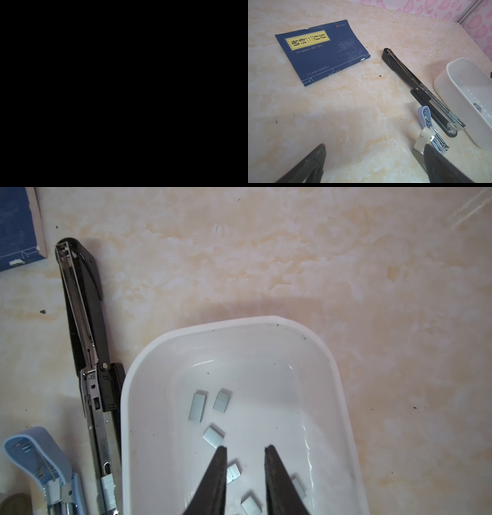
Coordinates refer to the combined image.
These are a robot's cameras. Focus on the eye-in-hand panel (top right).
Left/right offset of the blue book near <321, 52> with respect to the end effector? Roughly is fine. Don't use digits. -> left by thirteen centimetres
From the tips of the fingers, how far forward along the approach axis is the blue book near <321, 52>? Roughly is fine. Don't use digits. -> twenty-one centimetres
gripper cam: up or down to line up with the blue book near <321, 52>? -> up
